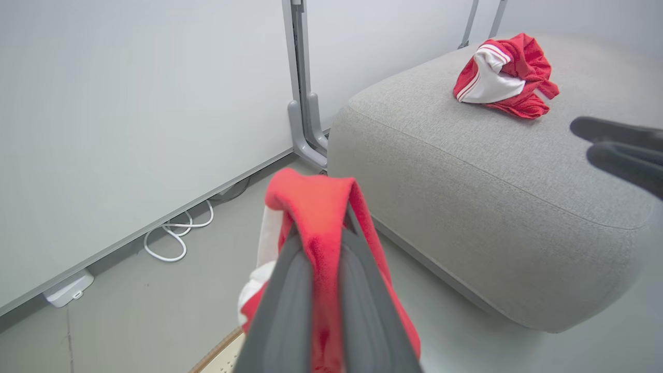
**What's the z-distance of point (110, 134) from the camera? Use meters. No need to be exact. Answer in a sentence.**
The camera is separated from point (110, 134) by 0.49 meters.

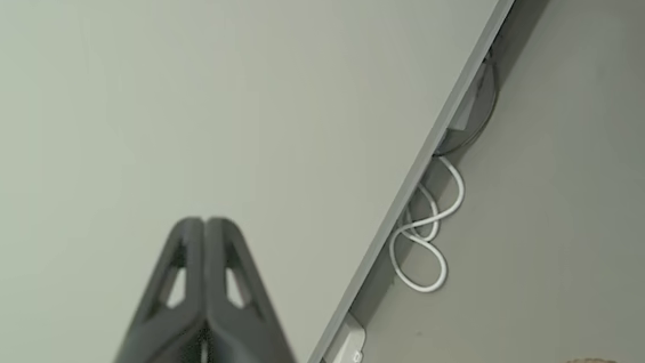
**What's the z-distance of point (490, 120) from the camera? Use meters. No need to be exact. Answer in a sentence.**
The camera is separated from point (490, 120) by 0.85 meters.

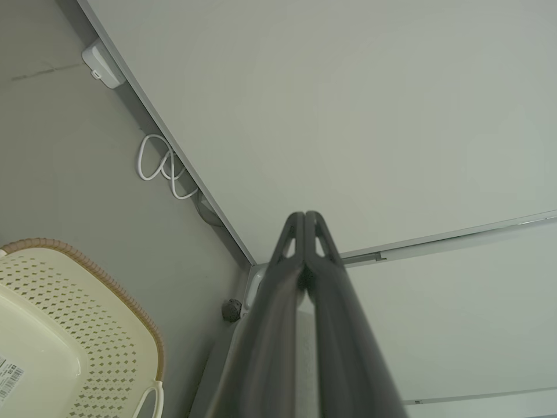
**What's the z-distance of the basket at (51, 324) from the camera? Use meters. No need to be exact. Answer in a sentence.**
The camera is separated from the basket at (51, 324) by 0.46 meters.

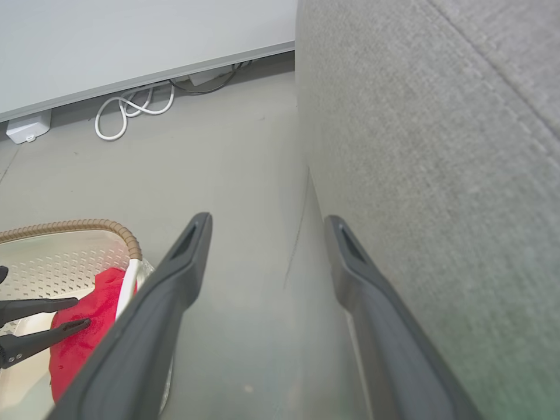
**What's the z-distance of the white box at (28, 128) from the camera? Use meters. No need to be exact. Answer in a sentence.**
The camera is separated from the white box at (28, 128) by 0.64 meters.

